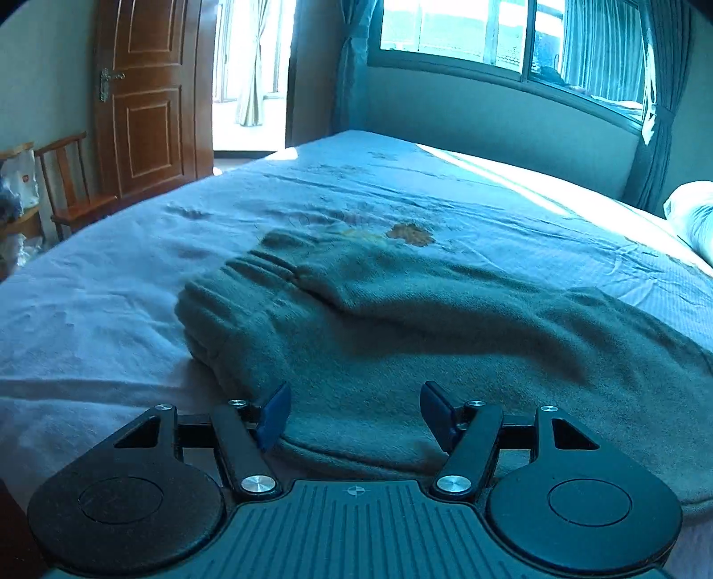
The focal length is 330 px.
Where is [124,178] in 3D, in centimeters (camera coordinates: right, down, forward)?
(-132.0, -74.5, 145.4)

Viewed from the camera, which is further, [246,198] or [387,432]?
[246,198]

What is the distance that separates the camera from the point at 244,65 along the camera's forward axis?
9.097ft

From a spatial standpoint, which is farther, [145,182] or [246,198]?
[145,182]

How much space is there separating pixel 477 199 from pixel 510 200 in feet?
0.304

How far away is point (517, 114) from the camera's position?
133.3 centimetres

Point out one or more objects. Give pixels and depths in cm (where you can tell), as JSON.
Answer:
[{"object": "window", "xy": [490, 31]}, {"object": "wooden chair", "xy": [71, 187]}, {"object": "white pillow", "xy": [690, 214]}, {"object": "pale bed sheet", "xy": [111, 311], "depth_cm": 21.6}, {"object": "grey-green fleece pants", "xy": [401, 321], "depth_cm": 21.5}, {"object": "door", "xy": [147, 98], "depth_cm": 136.7}]

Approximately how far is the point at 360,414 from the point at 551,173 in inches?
70.25

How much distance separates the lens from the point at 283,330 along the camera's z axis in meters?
0.183

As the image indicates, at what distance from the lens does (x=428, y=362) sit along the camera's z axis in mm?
198

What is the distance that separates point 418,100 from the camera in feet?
4.689

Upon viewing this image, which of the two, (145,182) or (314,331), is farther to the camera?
(145,182)

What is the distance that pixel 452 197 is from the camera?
0.557m

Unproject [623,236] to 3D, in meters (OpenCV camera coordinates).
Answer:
(0.576, -0.158, 0.538)

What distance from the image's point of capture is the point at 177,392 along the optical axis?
169 millimetres

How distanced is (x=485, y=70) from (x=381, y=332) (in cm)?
177.8

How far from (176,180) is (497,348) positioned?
225.9 cm

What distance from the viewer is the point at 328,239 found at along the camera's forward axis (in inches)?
10.68
